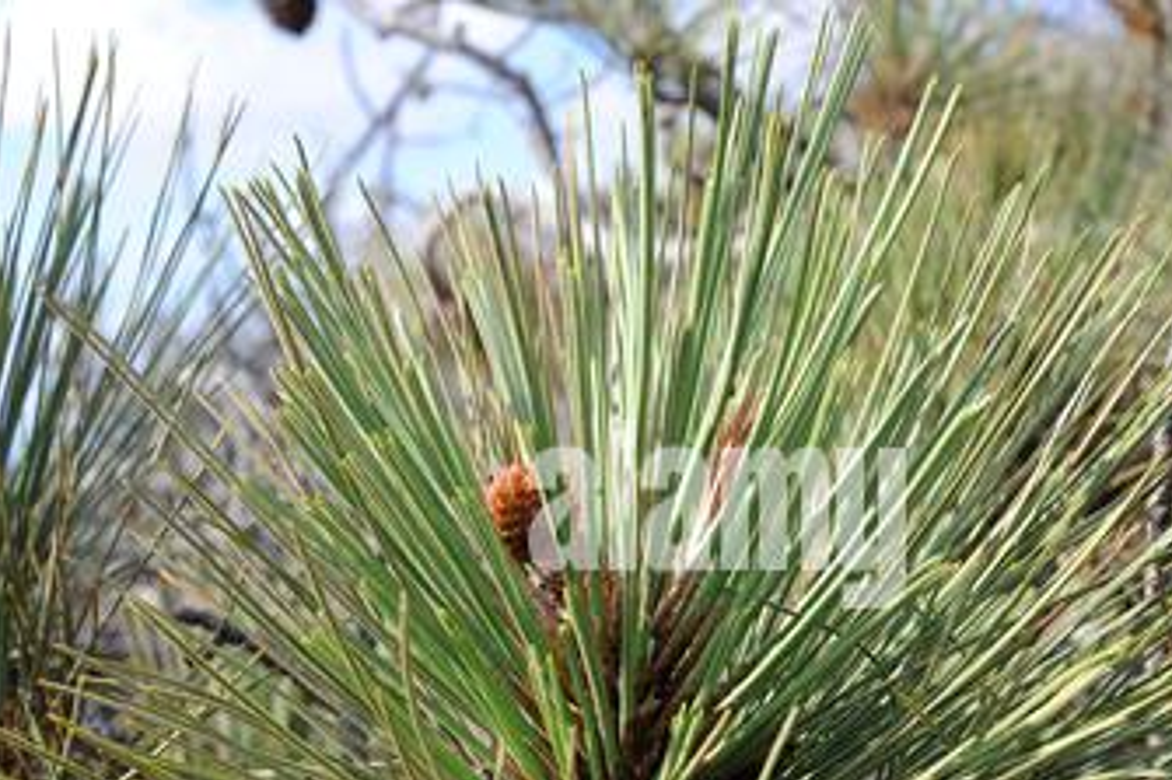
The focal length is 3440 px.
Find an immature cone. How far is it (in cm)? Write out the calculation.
Position in the image: (512, 505)
Edge pixels: (512, 466), (516, 561)
Size in pixels = √((516 - 512)² + (561 - 466)²) = 95 px
True size ≈ 2.9 cm
Depth = focal length · true size / size in pixels = 3440 · 2.9 / 95 = 105.0 cm
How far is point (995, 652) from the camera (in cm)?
107.1
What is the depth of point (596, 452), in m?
1.060
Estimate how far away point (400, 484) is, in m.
1.033
